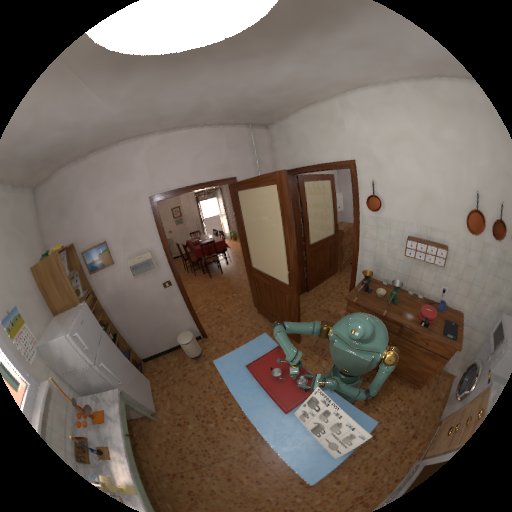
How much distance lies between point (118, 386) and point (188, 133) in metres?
2.909

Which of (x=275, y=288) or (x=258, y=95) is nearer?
(x=258, y=95)

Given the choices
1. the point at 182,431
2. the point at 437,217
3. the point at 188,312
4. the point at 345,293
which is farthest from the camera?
the point at 345,293

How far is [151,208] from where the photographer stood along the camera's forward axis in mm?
1654

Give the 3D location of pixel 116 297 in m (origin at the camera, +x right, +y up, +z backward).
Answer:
(-1.776, -0.528, -1.601)

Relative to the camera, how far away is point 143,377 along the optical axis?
147.9 centimetres

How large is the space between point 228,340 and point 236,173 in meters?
2.416

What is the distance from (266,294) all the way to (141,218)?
6.251 ft

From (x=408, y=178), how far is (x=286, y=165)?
1.670m

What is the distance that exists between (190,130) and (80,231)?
1.820 meters

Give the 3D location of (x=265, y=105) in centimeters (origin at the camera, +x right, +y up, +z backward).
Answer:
(10.9, 172.9, -140.5)

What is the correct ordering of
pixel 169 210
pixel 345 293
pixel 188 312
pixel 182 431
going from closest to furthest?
pixel 182 431, pixel 188 312, pixel 345 293, pixel 169 210

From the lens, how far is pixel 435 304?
943mm

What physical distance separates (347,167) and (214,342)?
9.605ft

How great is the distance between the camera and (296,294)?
1.731m

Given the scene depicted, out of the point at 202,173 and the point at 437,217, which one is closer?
the point at 437,217

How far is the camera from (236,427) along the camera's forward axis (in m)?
1.090

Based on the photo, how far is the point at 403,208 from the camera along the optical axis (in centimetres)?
112.0

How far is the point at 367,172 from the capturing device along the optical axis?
4.279 ft

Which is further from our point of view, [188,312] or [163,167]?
[188,312]

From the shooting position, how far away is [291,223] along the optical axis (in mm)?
1437

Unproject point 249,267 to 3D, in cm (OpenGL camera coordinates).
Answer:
(-9.4, -16.7, -245.7)

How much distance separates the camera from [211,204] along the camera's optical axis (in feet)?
74.598
